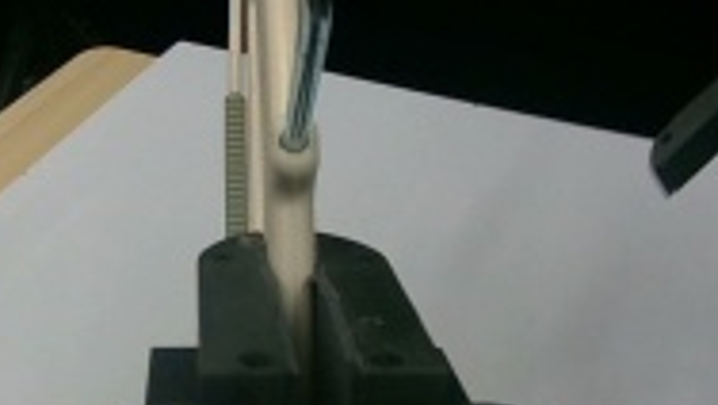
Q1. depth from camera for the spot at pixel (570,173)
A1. 53.6 centimetres

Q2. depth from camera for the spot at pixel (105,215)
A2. 49.4 centimetres

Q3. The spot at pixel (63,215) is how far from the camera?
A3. 49.2 centimetres

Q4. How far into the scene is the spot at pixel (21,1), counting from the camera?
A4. 131.1 centimetres

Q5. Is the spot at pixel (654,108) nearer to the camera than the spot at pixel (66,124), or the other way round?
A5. The spot at pixel (66,124)

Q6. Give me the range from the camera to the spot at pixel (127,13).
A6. 130.5 centimetres

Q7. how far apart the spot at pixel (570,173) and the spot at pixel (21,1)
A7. 108.0 centimetres

